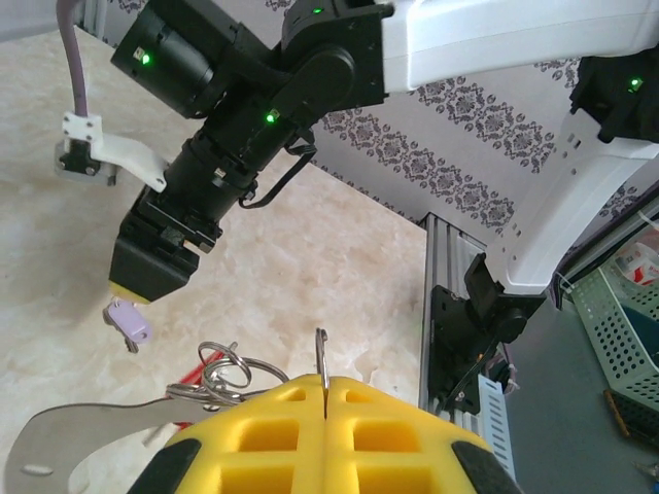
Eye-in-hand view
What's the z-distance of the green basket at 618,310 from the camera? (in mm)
699 mm

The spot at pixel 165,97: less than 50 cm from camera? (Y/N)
Y

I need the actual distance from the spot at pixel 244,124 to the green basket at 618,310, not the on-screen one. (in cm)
74.0 cm

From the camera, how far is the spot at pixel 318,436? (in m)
0.066 m

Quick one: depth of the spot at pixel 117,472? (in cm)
29.5 cm

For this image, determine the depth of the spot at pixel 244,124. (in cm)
25.9 cm

